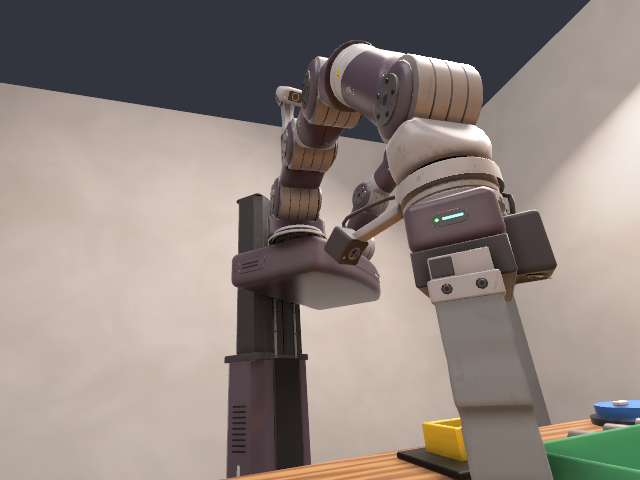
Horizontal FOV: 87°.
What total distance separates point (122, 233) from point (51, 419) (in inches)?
36.65

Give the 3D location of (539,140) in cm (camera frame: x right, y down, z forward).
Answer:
(133.3, -60.4, 205.8)

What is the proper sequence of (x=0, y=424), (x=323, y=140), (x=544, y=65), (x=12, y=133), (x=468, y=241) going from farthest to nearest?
(x=544, y=65), (x=12, y=133), (x=0, y=424), (x=323, y=140), (x=468, y=241)

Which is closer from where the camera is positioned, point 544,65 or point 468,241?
point 468,241

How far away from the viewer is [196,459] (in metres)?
1.62

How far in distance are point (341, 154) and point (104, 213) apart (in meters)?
1.64

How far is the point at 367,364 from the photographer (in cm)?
206.3

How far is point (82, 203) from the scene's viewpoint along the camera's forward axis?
6.241 ft

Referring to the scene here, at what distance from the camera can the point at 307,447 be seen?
34.39 inches

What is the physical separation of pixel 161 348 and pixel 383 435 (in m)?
1.32

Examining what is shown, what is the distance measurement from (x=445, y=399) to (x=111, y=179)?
244.2 centimetres

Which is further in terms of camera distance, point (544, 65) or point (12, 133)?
point (544, 65)

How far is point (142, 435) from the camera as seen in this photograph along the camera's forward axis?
159.4cm

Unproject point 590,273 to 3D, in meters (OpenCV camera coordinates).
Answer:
(1.394, 0.173, 1.747)

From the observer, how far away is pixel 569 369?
182.2 cm

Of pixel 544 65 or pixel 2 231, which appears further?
pixel 544 65

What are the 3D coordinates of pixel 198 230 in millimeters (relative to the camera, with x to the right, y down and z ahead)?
(-735, -57, 2051)

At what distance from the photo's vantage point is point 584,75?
5.990 ft

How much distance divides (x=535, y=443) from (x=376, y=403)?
2074 millimetres

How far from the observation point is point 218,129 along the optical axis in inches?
93.22

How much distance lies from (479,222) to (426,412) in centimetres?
224.0

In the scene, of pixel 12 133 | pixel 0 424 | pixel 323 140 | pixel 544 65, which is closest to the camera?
pixel 323 140

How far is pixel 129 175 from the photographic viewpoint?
204.7 centimetres
